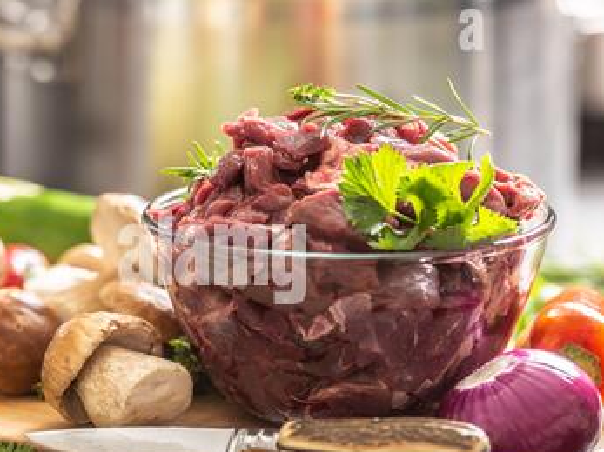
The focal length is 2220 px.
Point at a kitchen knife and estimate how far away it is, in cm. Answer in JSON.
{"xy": [296, 445], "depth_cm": 102.7}
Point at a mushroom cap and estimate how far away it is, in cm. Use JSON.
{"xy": [84, 348], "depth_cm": 111.0}
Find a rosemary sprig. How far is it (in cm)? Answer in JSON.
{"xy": [389, 110], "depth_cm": 111.2}
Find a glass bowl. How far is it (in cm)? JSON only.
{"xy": [348, 319], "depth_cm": 104.7}
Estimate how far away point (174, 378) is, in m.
1.11
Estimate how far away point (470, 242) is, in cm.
104.9
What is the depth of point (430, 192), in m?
1.03
